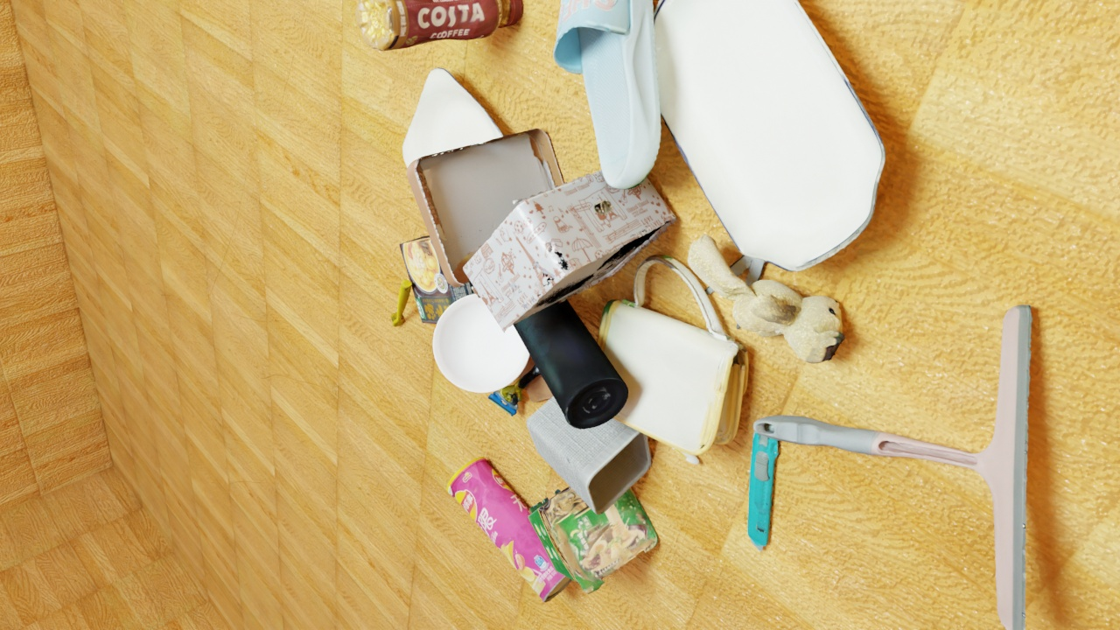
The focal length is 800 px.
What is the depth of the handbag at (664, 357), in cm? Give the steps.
Edges: (674, 258), (674, 448)
Actual size across the view: about 19.2 cm
Apparent size = 448 - 258 = 190 px
Distance from the camera = focal length * actual size / apparent size = 800 * 19.2 / 190 = 80.8 cm
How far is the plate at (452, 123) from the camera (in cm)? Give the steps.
Edges: (404, 162), (501, 130)
Actual size across the view: about 12.2 cm
Apparent size = sqrt((501 - 404)^2 + (162 - 130)^2) = 102 px
Distance from the camera = focal length * actual size / apparent size = 800 * 12.2 / 102 = 95.7 cm
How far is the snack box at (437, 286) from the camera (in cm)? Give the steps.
Edges: (407, 241), (435, 323)
Actual size across the view: about 11.4 cm
Apparent size = sqrt((435 - 407)^2 + (323 - 241)^2) = 87 px
Distance from the camera = focal length * actual size / apparent size = 800 * 11.4 / 87 = 104.8 cm
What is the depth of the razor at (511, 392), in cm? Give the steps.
Edges: (490, 400), (539, 370)
Actual size across the view: about 7.1 cm
Apparent size = sqrt((539 - 490)^2 + (400 - 370)^2) = 57 px
Distance from the camera = focal length * actual size / apparent size = 800 * 7.1 / 57 = 99.6 cm
